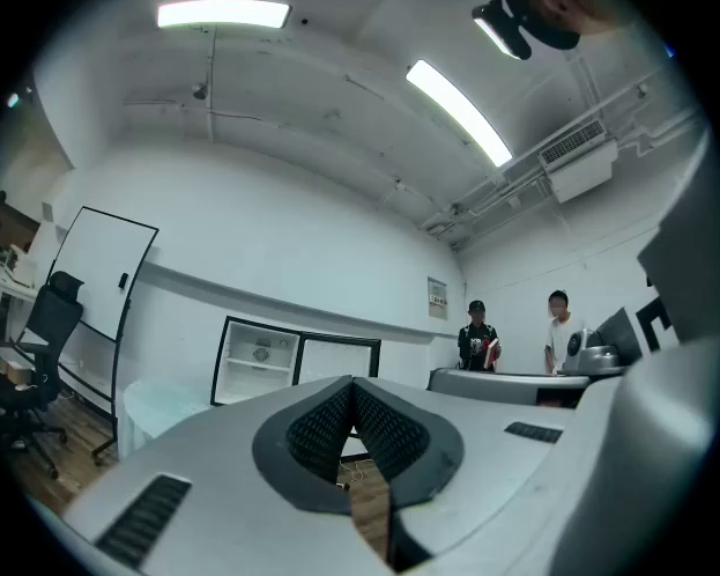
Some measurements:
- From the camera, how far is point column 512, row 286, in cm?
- 204.8 centimeters
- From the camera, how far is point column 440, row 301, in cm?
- 236.1 centimeters
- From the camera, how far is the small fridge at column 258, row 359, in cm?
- 92.6 centimeters
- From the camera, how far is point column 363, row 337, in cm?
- 173.4 centimeters
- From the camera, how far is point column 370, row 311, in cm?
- 173.1 centimeters
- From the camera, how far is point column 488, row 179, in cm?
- 172.7 centimeters
